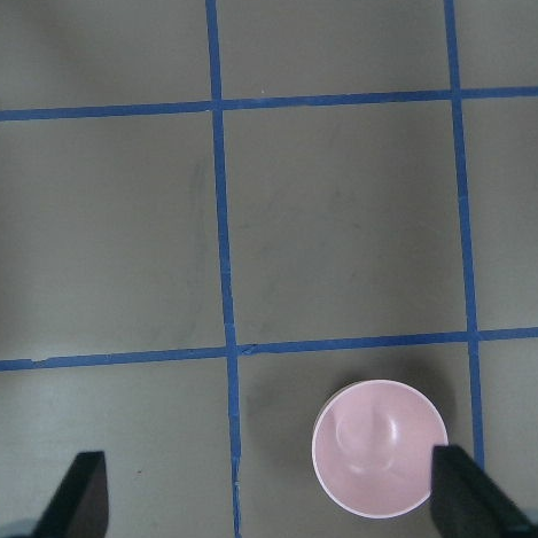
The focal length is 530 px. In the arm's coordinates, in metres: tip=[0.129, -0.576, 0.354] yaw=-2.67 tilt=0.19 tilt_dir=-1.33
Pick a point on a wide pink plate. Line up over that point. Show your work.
Wide pink plate: pixel (377, 430)
Spot straight below the gripper: (227, 358)
Gap right in the image ≈ 0.143 m
Gap up in the image ≈ -0.070 m
Image right, in the arm's axes = (cos(yaw), sin(yaw)) = (cos(-2.67), sin(-2.67)) = (-0.891, -0.454)
Image up, in the arm's axes = (-sin(yaw), cos(yaw)) = (0.454, -0.891)
Move = gap right * image right + gap up * image up = 0.143 * (-0.891, -0.454) + (-0.070) * (0.454, -0.891) = (-0.159, -0.003) m
Goal = tip + move = (0.129, -0.576) + (-0.159, -0.003) = (-0.030, -0.579) m
Length of the move = sqrt((-0.159)^2 + (-0.003)^2) = 0.159 m
Already lined up (within 0.02 m)? 0.159 >= 0.02, so no
